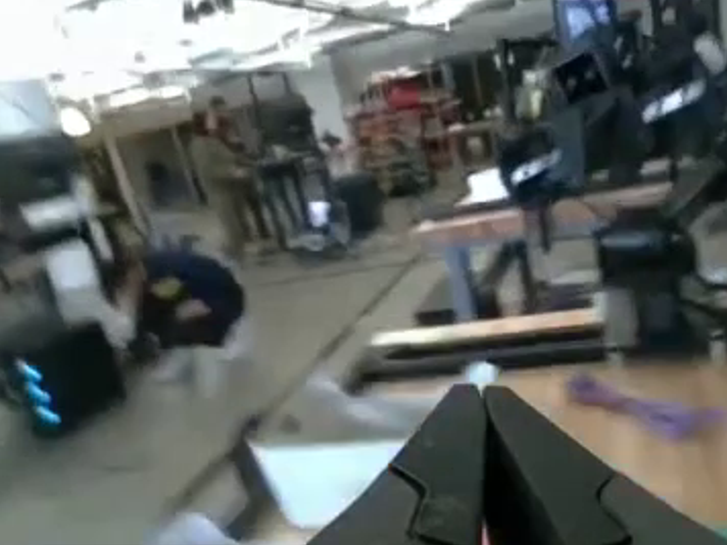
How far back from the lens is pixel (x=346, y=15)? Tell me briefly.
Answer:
5.35 m from the camera.
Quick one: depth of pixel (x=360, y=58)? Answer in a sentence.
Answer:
Its depth is about 5.41 m.
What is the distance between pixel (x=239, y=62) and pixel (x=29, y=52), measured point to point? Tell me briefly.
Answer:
Looks like 1.48 m.
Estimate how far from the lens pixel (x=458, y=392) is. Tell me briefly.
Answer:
Maybe 0.10 m.
